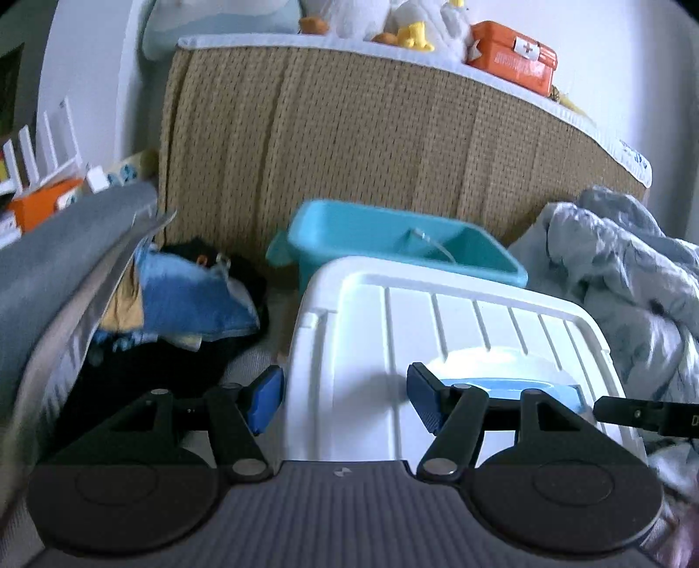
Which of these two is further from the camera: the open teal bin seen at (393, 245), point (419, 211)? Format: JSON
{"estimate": "point (419, 211)"}
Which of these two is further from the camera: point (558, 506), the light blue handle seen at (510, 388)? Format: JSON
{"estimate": "light blue handle seen at (510, 388)"}
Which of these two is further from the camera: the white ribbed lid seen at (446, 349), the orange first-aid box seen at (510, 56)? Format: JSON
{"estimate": "orange first-aid box"}
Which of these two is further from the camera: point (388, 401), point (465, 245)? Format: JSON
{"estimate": "point (465, 245)"}
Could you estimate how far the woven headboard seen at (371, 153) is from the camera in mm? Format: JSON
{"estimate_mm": 494}
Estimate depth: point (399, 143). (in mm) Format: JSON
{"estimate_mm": 492}
